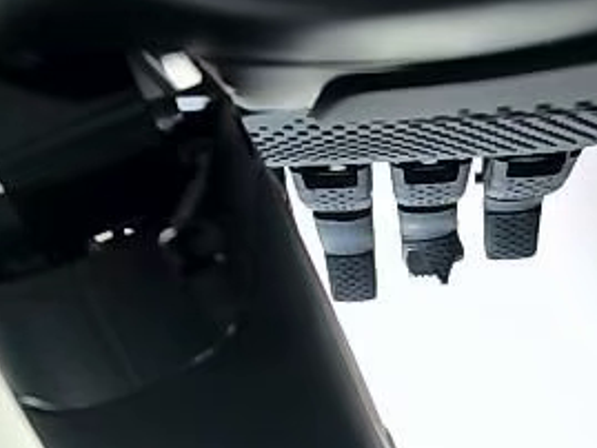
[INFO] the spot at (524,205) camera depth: 16 cm
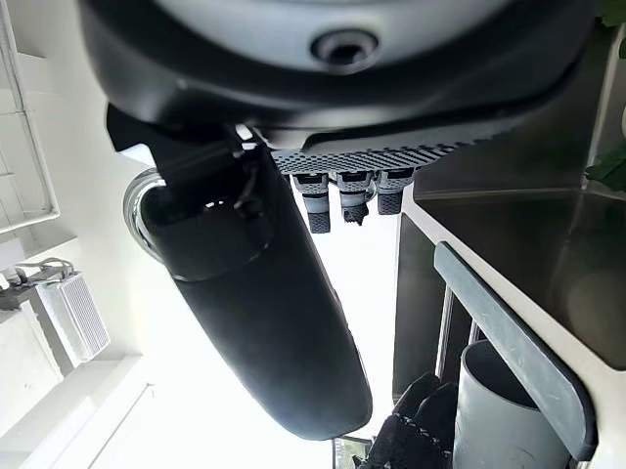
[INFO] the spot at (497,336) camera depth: 18 cm
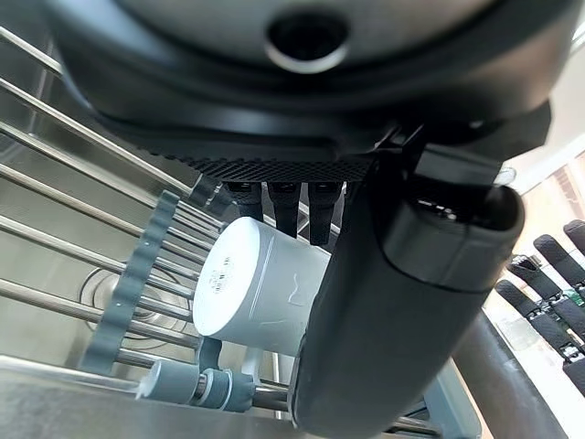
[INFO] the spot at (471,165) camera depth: 5 cm
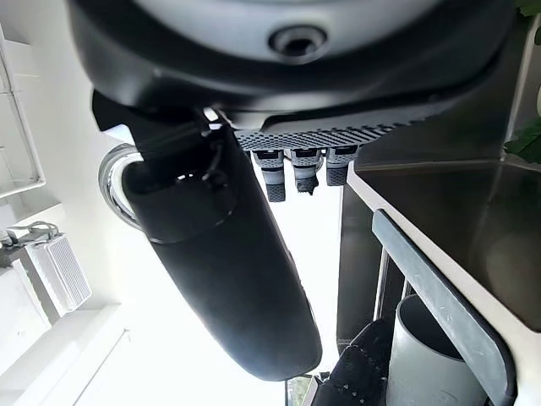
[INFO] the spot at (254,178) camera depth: 6 cm
